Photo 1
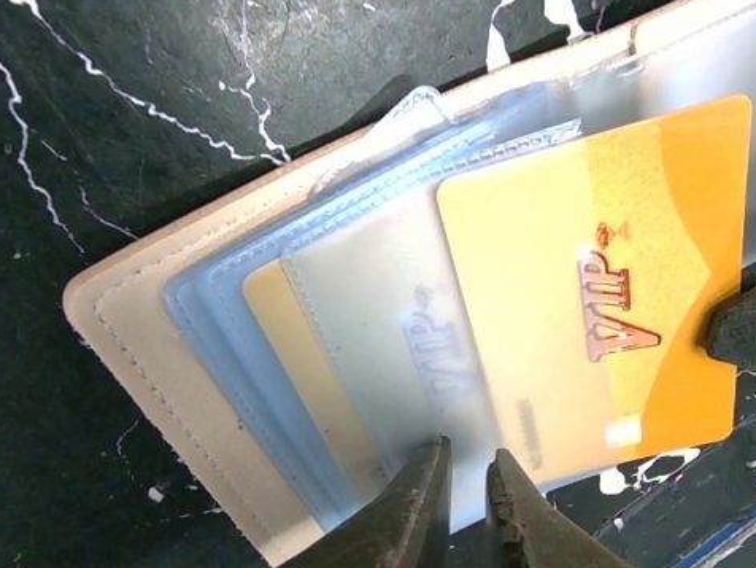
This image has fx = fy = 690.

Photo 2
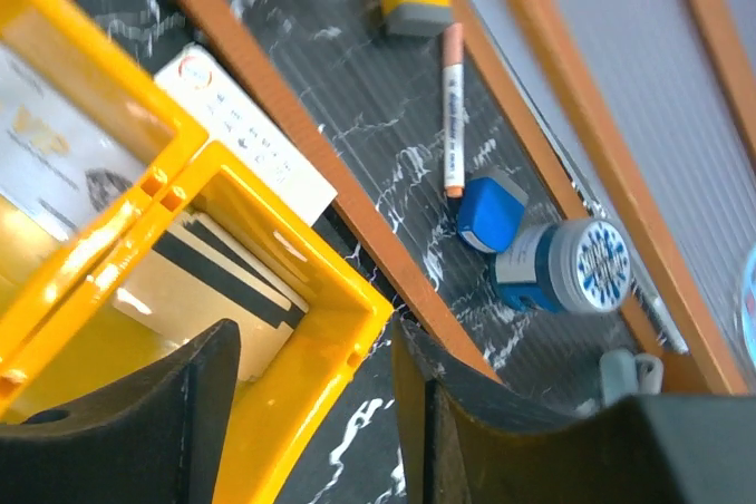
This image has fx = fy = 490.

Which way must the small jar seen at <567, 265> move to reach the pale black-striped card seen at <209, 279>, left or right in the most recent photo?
left
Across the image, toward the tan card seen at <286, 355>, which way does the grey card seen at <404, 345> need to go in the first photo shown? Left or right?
left
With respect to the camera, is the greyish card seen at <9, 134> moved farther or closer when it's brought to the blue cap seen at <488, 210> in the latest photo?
farther
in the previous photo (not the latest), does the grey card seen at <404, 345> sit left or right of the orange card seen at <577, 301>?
left
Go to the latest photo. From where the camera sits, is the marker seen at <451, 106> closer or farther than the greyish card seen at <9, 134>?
farther
